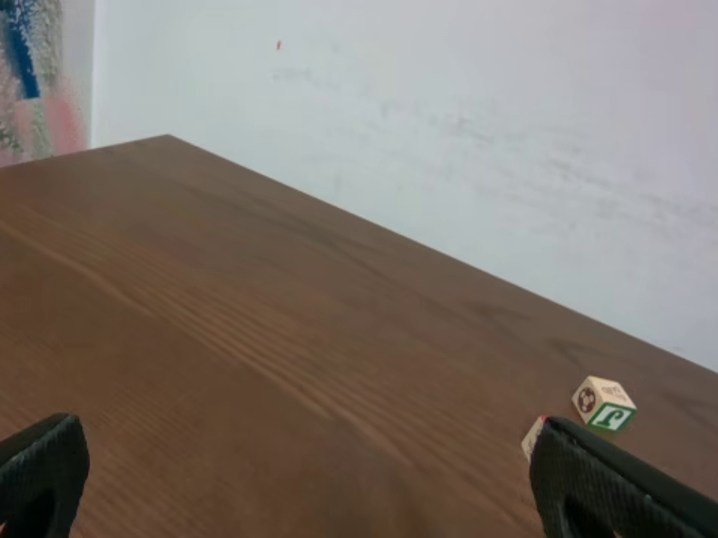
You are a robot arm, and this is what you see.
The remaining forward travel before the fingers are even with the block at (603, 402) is 22.9 cm.
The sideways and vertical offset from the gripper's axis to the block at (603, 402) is 23.8 cm to the right and 19.3 cm down.
